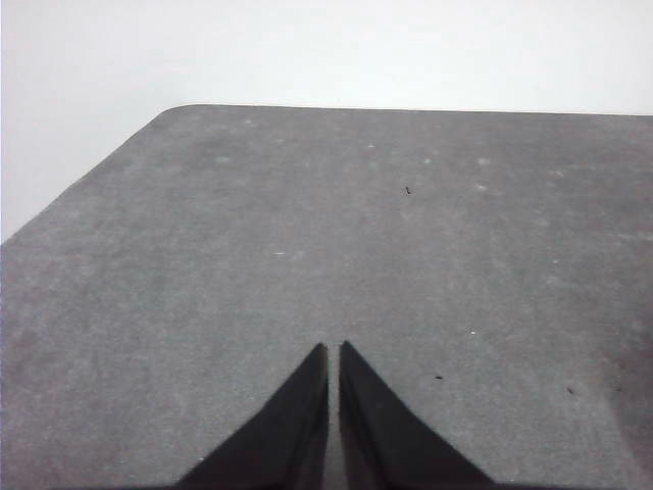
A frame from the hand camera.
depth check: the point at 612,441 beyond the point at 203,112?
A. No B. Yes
A
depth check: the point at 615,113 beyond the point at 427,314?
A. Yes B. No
A
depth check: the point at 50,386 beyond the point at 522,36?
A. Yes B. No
B
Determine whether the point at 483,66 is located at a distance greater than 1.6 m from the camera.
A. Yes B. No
B
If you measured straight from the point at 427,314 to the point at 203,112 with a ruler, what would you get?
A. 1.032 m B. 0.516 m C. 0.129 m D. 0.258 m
B
